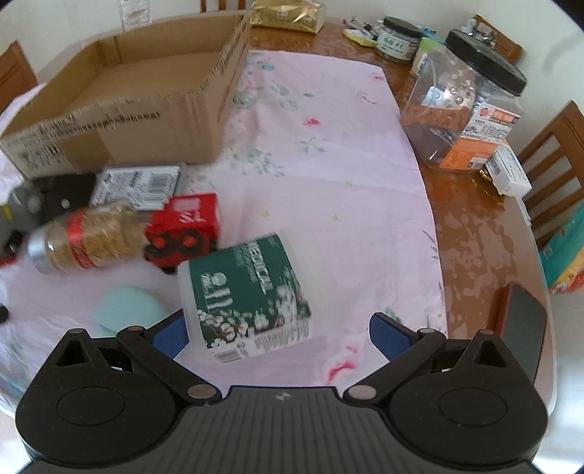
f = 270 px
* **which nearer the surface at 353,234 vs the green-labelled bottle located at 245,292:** The green-labelled bottle located at 245,292
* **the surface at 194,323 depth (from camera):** 113 mm
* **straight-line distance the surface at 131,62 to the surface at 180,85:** 161 mm
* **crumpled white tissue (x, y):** Not in frame
